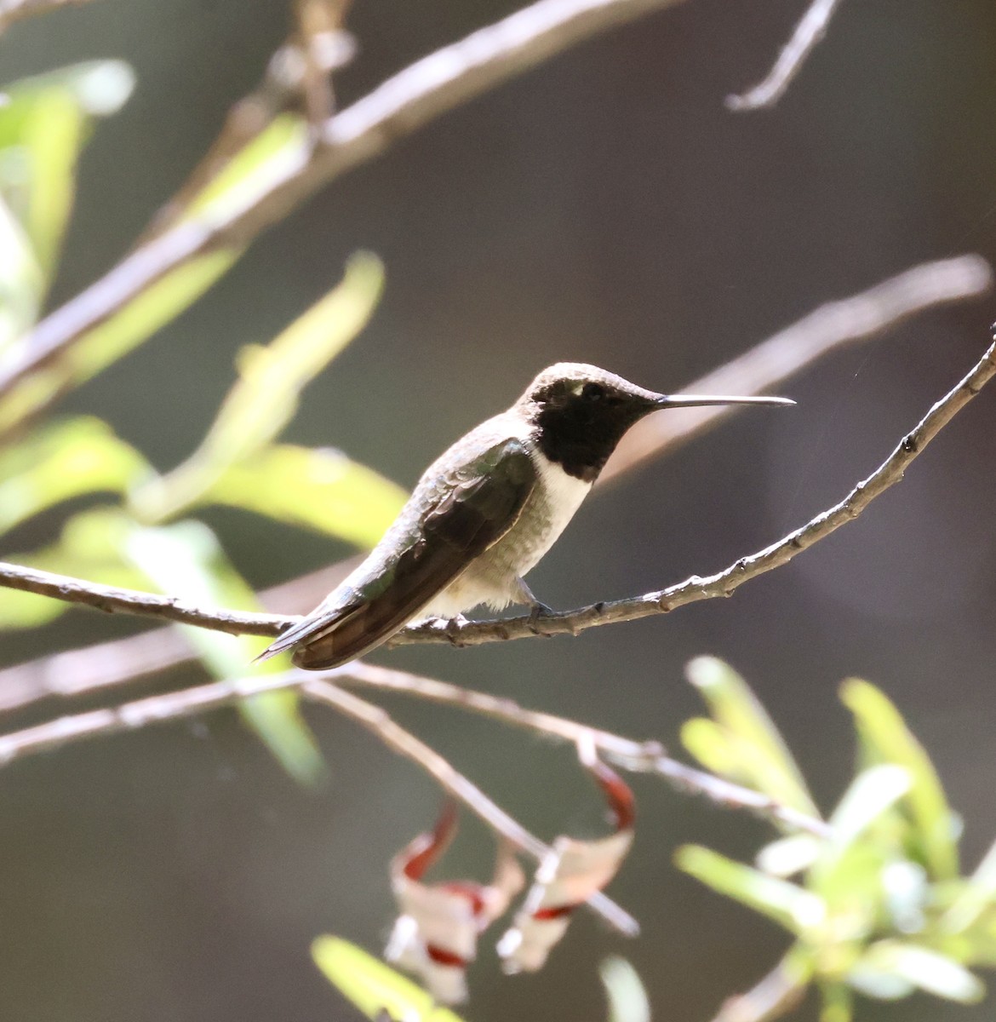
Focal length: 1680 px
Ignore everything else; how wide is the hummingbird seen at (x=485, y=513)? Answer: ~2.6cm
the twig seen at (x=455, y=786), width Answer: ~0.3cm
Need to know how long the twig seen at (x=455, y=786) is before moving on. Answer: ~6.1cm
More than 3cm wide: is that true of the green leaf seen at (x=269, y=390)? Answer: no
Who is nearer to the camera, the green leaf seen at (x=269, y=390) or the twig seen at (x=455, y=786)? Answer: the twig
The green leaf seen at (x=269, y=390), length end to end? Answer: ~6.0cm
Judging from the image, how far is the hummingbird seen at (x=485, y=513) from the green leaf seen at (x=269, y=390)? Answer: ~7.3cm
